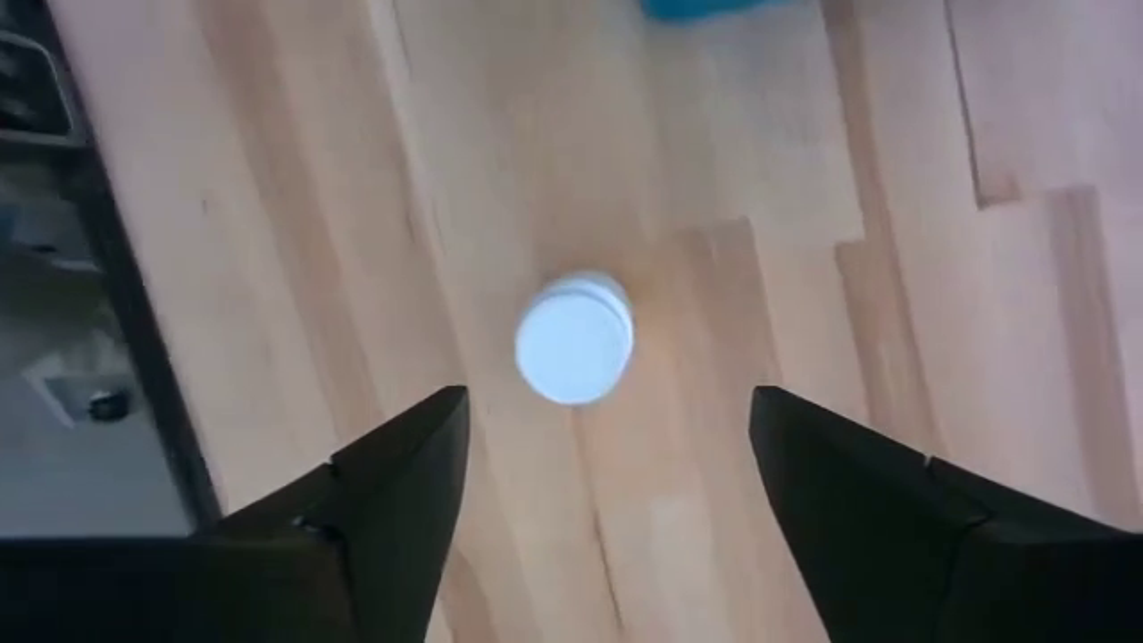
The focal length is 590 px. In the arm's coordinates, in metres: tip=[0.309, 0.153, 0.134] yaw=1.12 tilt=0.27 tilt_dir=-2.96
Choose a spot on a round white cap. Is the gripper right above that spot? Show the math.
Round white cap: pixel (574, 333)
Going straight down, the gripper lands at: (647, 314)
Error right in the image ≈ -0.021 m
Error up in the image ≈ 0.004 m
Image right, in the arm's axes = (cos(yaw), sin(yaw)) = (cos(1.12), sin(1.12)) = (0.436, 0.900)
Image up, in the arm's axes = (-sin(yaw), cos(yaw)) = (-0.900, 0.436)
Move = error right * image right + error up * image up = -0.021 * (0.436, 0.900) + 0.004 * (-0.900, 0.436) = (-0.013, -0.017) m
Goal = tip + move = (0.309, 0.153) + (-0.013, -0.017) = (0.296, 0.136) m
Distance to move = sqrt((-0.013)^2 + (-0.017)^2) = 0.021 m
Lined up (within 0.02 m)? 0.021 >= 0.02, so no
